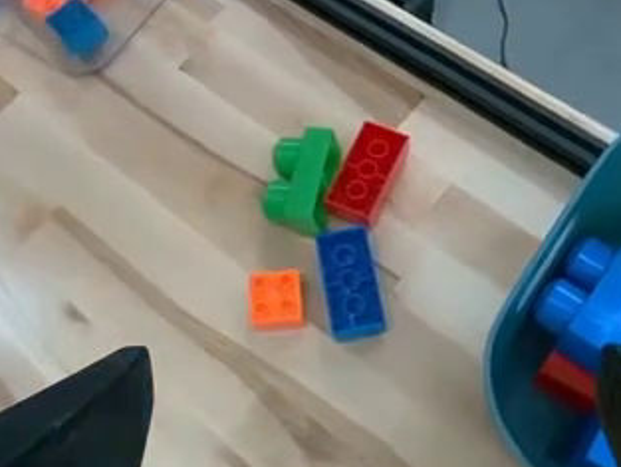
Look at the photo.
1. Please determine how far apart pixel <116, 152> and pixel <82, 207> are. (Unit: centimeters) Roughly is fine.
Roughly 5cm.
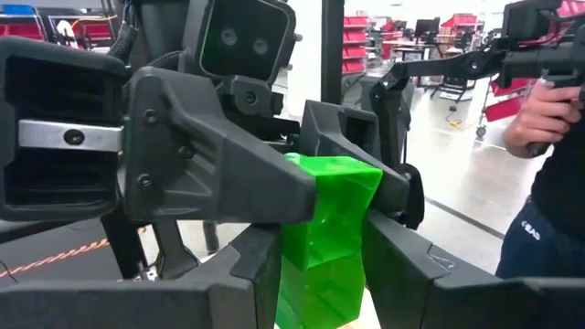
2. Please determine how far apart pixel <169, 110> and pixel <503, 171> are. (Unit: centimeters) Roughly is fine.
Roughly 406cm.
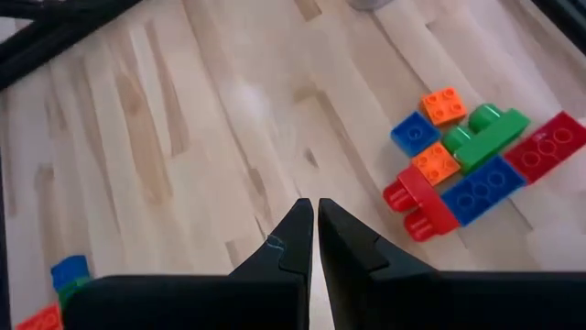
3. Please determine how far apart pixel <490, 177> and pixel <114, 64> are. (Unit: centimeters) Roughly is fine.
Roughly 51cm.
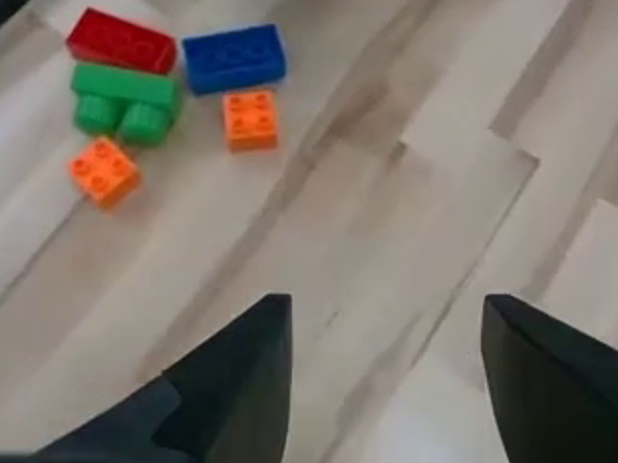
4. Please determine how far apart pixel <104, 237> and pixel <312, 295> are. (Unit: centimeters) Roughly is fine.
Roughly 13cm.
